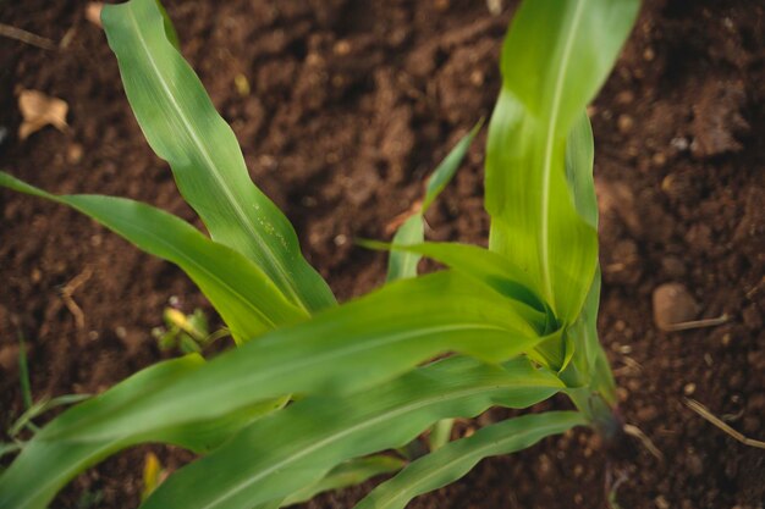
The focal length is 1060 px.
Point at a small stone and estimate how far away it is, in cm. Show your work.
Position in the image: (672, 305)
Endpoints: (662, 330), (682, 286)
Apparent size = sqrt((682 - 662)**2 + (330 - 286)**2) = 48 px
Real size ~ 2.7 cm
Distance from the camera = focal length * real size / apparent size = 1060 * 2.7 / 48 = 59.6 cm
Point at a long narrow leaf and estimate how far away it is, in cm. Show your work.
Position in the image: (417, 220)
Endpoints: (389, 280), (482, 120)
Apparent size = sqrt((482 - 389)**2 + (280 - 120)**2) = 185 px
Real size ~ 9.8 cm
Distance from the camera = focal length * real size / apparent size = 1060 * 9.8 / 185 = 56.2 cm
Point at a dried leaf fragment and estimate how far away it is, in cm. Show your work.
Position in the image: (40, 112)
Endpoints: (21, 112), (67, 111)
Apparent size = sqrt((67 - 21)**2 + (112 - 111)**2) = 46 px
Real size ~ 3.1 cm
Distance from the camera = focal length * real size / apparent size = 1060 * 3.1 / 46 = 71.4 cm
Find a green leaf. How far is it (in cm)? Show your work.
Position in the image: (479, 270)
Endpoints: (362, 241), (555, 326)
Apparent size = sqrt((555 - 362)**2 + (326 - 241)**2) = 211 px
Real size ~ 8.9 cm
Distance from the camera = focal length * real size / apparent size = 1060 * 8.9 / 211 = 44.7 cm
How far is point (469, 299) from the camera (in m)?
0.43
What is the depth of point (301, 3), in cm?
70.8
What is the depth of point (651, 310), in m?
0.60
